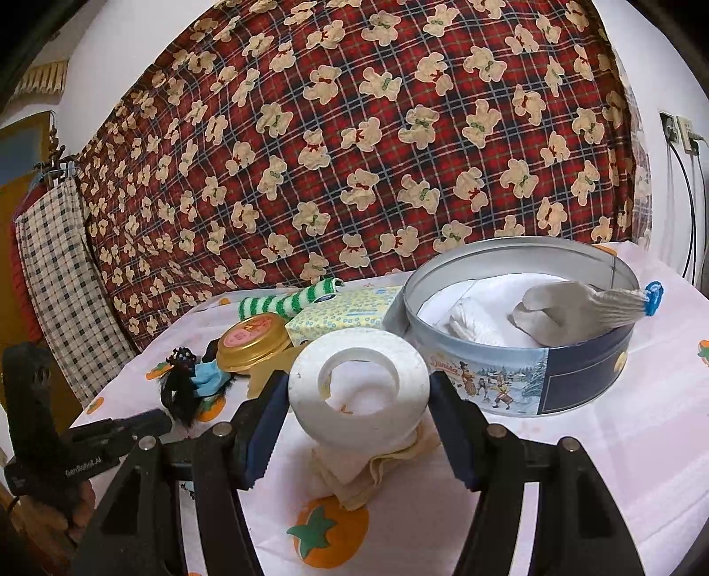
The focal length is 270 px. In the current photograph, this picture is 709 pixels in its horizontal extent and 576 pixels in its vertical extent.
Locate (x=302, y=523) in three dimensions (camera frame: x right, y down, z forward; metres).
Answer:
(-0.040, 0.157, 0.148)

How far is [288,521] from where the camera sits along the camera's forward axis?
150 mm

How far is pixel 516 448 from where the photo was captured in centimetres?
6.3

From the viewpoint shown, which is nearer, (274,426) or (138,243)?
(274,426)

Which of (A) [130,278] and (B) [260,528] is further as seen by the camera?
(A) [130,278]

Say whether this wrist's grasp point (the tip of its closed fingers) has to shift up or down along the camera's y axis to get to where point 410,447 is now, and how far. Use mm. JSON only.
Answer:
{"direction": "down", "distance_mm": 60}

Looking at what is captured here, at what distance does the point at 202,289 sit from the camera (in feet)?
2.276

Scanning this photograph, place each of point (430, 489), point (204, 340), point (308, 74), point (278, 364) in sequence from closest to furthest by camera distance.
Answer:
point (430, 489) < point (278, 364) < point (308, 74) < point (204, 340)

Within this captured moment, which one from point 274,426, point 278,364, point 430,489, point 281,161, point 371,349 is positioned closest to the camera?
point 274,426

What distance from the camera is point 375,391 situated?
0.855ft

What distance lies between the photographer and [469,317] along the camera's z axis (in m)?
0.257

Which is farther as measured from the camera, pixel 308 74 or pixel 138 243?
pixel 138 243

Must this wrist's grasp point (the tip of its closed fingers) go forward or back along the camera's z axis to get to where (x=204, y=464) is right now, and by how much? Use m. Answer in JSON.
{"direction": "back", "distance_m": 0.072}

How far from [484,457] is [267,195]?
20.77 inches

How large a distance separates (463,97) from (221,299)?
72.8cm

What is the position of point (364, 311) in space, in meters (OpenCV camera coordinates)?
(0.007, 0.006, 0.298)

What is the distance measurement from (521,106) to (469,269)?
310 mm

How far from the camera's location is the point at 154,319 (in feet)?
2.694

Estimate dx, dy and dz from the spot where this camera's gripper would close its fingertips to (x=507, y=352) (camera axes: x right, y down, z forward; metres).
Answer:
(0.100, -0.005, 0.033)

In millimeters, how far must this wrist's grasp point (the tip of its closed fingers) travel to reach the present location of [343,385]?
160

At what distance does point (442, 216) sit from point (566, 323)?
0.302 m

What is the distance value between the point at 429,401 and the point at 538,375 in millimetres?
105

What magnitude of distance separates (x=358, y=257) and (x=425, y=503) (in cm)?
44.3

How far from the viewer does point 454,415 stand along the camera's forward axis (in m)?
0.084

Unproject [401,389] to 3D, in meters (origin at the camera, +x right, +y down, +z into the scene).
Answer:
(0.018, 0.035, 0.110)

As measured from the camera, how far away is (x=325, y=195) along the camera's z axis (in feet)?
1.508

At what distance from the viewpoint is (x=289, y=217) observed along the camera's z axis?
49.7 centimetres
